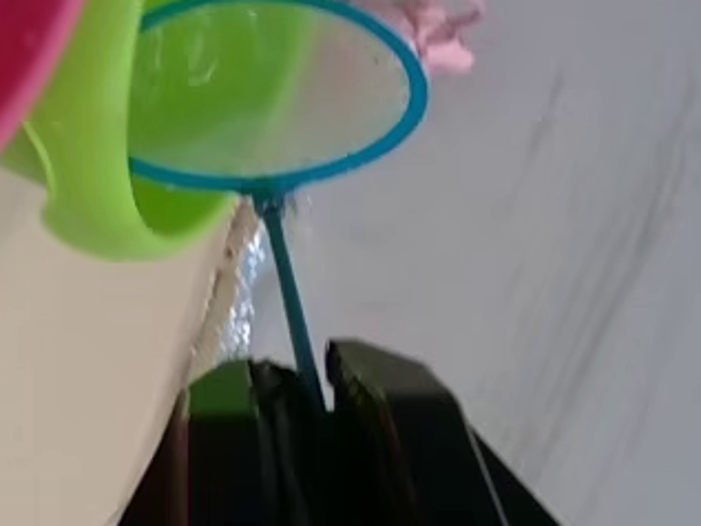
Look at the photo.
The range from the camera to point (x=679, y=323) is 27.6 inches.
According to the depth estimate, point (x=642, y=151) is 28.1 inches from the camera.
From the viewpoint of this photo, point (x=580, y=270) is 28.1 inches away.
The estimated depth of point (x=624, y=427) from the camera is 27.6 inches.
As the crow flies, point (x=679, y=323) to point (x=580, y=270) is 3.3 inches.
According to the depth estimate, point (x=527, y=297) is 28.4 inches from the camera.
